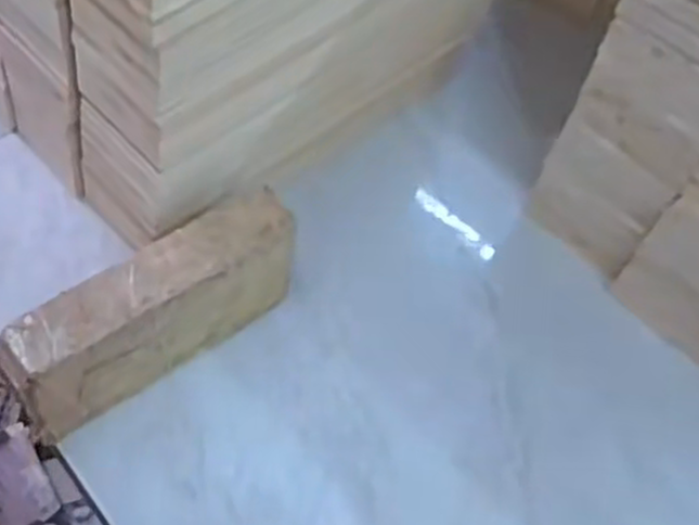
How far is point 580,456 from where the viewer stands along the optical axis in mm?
636

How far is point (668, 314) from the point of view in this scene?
693mm

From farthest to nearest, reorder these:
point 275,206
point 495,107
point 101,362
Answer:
point 495,107 > point 275,206 > point 101,362

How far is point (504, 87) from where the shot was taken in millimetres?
832

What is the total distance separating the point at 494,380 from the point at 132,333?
272 millimetres

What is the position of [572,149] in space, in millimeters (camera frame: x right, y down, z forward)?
(149, -79, 675)

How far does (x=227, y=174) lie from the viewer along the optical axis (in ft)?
2.006

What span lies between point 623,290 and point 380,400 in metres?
0.202

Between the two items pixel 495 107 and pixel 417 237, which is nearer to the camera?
pixel 417 237

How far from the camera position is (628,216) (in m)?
0.669

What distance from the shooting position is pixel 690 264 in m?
0.658

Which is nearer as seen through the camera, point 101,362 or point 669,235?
point 101,362

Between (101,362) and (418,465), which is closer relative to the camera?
(101,362)

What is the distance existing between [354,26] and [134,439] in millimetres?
321

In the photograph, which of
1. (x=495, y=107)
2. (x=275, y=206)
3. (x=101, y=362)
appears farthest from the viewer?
(x=495, y=107)

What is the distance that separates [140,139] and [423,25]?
0.269 metres

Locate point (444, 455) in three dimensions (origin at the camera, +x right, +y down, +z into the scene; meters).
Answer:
(0.061, 0.134, 0.625)

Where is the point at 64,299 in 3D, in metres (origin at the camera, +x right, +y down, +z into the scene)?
(-0.178, 0.023, 0.517)

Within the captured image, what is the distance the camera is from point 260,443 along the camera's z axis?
59.7cm

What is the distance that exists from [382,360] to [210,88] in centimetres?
24.6

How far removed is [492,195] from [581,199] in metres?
0.080

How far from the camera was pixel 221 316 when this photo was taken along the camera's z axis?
23.49 inches

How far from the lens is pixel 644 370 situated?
67.8 centimetres
